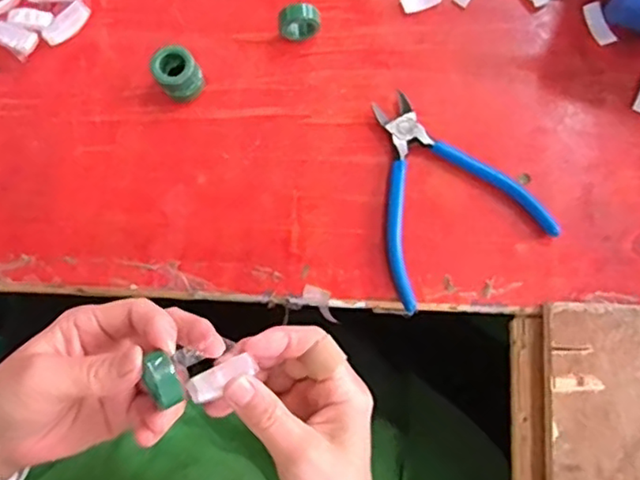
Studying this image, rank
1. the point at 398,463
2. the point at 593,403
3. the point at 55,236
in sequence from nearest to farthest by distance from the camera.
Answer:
the point at 593,403, the point at 55,236, the point at 398,463

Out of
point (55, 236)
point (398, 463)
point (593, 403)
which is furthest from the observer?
point (398, 463)

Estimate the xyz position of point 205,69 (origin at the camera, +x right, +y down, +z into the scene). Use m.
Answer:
(-0.086, -0.128, 0.461)

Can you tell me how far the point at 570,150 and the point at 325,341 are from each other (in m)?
0.235

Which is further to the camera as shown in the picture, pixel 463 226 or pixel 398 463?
pixel 398 463

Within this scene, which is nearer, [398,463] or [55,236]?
[55,236]

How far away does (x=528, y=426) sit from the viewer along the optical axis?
41.1 cm

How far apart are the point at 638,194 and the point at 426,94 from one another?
16.6 centimetres

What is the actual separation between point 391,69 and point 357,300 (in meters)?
0.175

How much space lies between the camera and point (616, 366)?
0.399m

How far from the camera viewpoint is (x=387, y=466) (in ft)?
1.775

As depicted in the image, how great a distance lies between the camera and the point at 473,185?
17.28 inches

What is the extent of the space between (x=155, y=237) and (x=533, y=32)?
0.320 m

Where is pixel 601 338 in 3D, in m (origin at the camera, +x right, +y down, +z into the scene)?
(0.184, 0.064, 0.402)

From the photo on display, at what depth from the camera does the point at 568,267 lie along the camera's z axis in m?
0.429

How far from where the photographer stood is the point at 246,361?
13.65 inches

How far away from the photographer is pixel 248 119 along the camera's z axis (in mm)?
453

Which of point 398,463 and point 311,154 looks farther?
point 398,463

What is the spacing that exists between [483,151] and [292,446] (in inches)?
9.90

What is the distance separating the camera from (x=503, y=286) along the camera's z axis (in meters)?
0.426

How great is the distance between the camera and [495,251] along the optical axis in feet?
1.415

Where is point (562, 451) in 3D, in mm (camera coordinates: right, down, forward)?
(154, 134, 390)

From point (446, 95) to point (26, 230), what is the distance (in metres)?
0.320
